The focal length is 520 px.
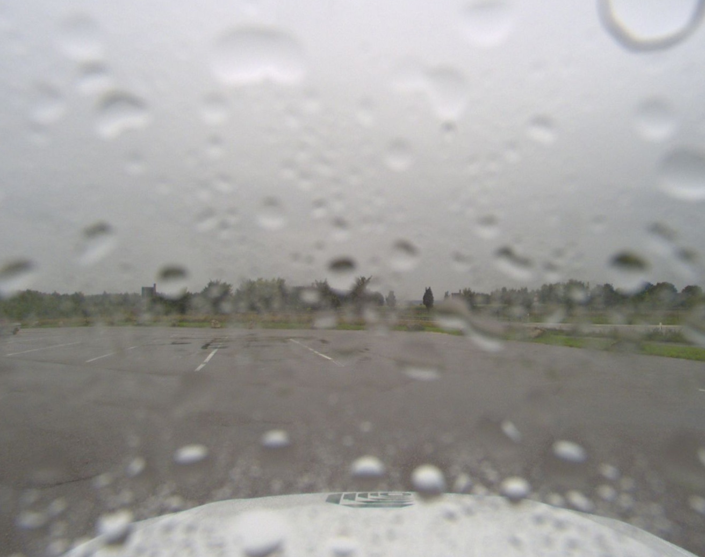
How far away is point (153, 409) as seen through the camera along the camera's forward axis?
7.92m

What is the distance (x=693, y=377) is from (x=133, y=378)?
1140 cm

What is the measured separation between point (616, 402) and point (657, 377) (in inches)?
111

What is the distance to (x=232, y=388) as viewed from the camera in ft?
32.3

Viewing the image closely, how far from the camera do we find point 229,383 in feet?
34.7

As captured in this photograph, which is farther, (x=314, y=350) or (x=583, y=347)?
(x=314, y=350)

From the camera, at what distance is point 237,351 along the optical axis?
19.5 m

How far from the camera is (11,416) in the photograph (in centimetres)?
755

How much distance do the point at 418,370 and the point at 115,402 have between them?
6.90 meters

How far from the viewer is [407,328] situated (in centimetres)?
3366

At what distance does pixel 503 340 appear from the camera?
21.3m

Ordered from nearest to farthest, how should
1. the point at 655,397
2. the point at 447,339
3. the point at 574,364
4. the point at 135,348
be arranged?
the point at 655,397, the point at 574,364, the point at 135,348, the point at 447,339

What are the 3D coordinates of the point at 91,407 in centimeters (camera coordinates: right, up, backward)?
(-396, -194, -792)

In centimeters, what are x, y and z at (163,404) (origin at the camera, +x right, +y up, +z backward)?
(-297, -196, -820)

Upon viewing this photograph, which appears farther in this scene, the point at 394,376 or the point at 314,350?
the point at 314,350

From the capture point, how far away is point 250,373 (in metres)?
12.3

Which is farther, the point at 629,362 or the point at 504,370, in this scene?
the point at 629,362

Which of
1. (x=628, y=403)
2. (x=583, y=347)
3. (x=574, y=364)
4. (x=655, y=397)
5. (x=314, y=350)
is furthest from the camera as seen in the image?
(x=314, y=350)

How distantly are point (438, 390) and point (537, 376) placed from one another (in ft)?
8.56

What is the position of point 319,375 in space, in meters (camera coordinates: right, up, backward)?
(-0.71, -2.11, -11.41)

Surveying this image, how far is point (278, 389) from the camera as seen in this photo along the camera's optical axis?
380 inches

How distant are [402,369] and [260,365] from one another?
156 inches

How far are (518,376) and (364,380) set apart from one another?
3139 millimetres
